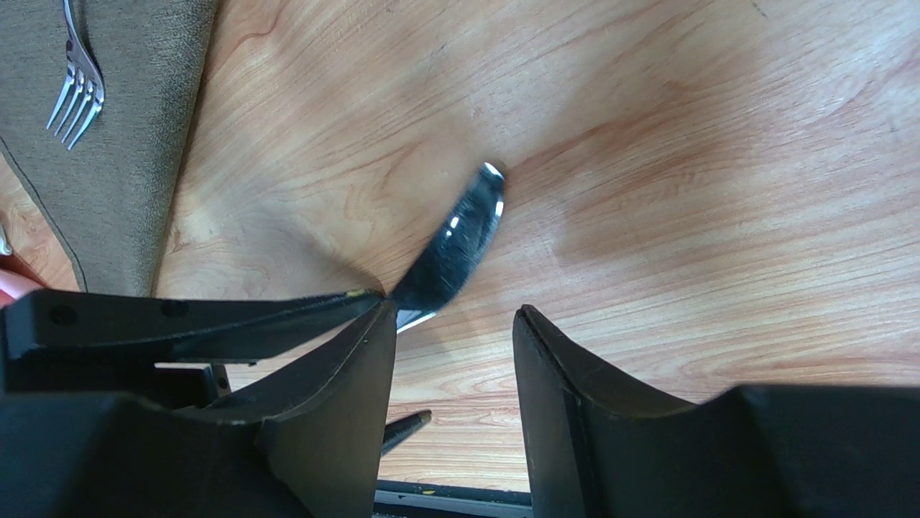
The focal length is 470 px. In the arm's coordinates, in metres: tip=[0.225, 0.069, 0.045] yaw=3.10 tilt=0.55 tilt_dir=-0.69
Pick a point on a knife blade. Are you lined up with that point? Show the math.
Knife blade: at (459, 243)
Where the gripper would land: (493, 258)
Gap right in the picture ≈ -0.013 m
Gap up in the picture ≈ 0.004 m
Picture right, in the arm's axes = (cos(yaw), sin(yaw)) = (cos(3.10), sin(3.10)) = (-0.999, 0.042)
Picture up, in the arm's axes = (-sin(yaw), cos(yaw)) = (-0.042, -0.999)
Move = gap right * picture right + gap up * picture up = -0.013 * (-0.999, 0.042) + 0.004 * (-0.042, -0.999) = (0.013, -0.005) m
New position = tip + move = (0.225, 0.069) + (0.013, -0.005) = (0.238, 0.064) m
Length of the move = sqrt(0.013^2 + (-0.005)^2) = 0.014 m
Lined up (within 0.02 m)? 0.014 < 0.02, so yes
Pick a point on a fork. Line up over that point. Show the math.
Fork: at (77, 86)
Where the gripper would land: (493, 258)
Gap right in the picture ≈ -0.223 m
Gap up in the picture ≈ 0.047 m
Picture right, in the arm's axes = (cos(yaw), sin(yaw)) = (cos(3.10), sin(3.10)) = (-0.999, 0.042)
Picture up, in the arm's axes = (-sin(yaw), cos(yaw)) = (-0.042, -0.999)
Move = gap right * picture right + gap up * picture up = -0.223 * (-0.999, 0.042) + 0.047 * (-0.042, -0.999) = (0.221, -0.056) m
New position = tip + move = (0.225, 0.069) + (0.221, -0.056) = (0.446, 0.013) m
Length of the move = sqrt(0.221^2 + (-0.056)^2) = 0.228 m
Lined up already (within 0.02 m)? 0.228 >= 0.02, so no
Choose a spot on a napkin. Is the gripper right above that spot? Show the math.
Napkin: at (119, 140)
Where the gripper would land: (493, 258)
Gap right in the picture ≈ -0.201 m
Gap up in the picture ≈ 0.023 m
Picture right, in the arm's axes = (cos(yaw), sin(yaw)) = (cos(3.10), sin(3.10)) = (-0.999, 0.042)
Picture up, in the arm's axes = (-sin(yaw), cos(yaw)) = (-0.042, -0.999)
Move = gap right * picture right + gap up * picture up = -0.201 * (-0.999, 0.042) + 0.023 * (-0.042, -0.999) = (0.200, -0.031) m
New position = tip + move = (0.225, 0.069) + (0.200, -0.031) = (0.425, 0.038) m
Length of the move = sqrt(0.200^2 + (-0.031)^2) = 0.202 m
Lined up (within 0.02 m)? 0.202 >= 0.02, so no
